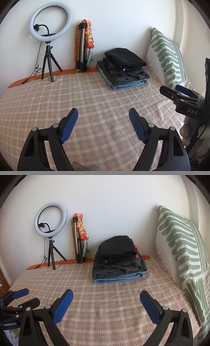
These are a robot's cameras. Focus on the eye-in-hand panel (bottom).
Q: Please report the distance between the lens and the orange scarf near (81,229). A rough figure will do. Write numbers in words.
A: sixteen inches
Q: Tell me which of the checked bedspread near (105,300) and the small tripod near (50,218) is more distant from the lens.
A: the small tripod
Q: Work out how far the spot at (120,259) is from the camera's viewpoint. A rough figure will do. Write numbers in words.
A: thirteen inches
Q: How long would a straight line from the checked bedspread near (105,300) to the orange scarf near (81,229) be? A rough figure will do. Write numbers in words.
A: fifteen inches
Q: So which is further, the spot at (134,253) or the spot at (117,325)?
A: the spot at (134,253)
